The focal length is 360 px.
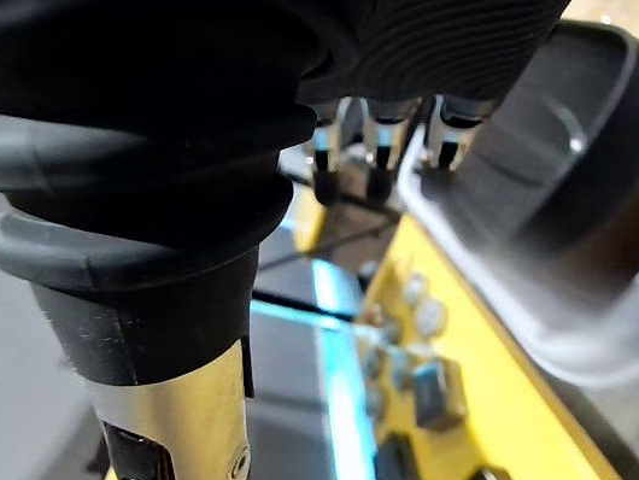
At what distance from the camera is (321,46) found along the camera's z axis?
6.5 cm

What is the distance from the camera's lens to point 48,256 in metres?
0.061

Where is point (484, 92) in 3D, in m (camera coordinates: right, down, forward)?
(0.045, -0.040, 0.096)

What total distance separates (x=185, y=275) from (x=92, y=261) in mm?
15

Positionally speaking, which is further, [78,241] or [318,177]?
[318,177]

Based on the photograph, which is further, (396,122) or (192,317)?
(396,122)

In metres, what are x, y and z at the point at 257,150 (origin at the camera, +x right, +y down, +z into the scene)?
(-0.011, -0.016, 0.066)

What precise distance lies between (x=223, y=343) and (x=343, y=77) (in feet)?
0.239

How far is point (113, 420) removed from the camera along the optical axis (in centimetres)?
9.6

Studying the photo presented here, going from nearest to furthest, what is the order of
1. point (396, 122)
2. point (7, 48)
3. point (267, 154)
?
point (7, 48) < point (267, 154) < point (396, 122)

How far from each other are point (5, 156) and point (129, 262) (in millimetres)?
23

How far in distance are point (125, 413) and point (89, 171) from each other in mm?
69

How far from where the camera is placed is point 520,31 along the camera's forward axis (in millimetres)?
74

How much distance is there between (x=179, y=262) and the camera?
66mm

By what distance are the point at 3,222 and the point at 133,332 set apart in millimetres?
32

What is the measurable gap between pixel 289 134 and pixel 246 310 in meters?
0.051

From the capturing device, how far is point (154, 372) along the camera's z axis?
0.290 feet

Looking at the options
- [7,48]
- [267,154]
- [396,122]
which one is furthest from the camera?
[396,122]

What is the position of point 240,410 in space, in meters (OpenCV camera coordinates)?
(-0.024, 0.052, 0.112)

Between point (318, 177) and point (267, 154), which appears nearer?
point (267, 154)

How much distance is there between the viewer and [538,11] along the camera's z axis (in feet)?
0.225

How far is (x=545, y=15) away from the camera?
7.0cm

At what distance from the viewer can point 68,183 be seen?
2.09 inches
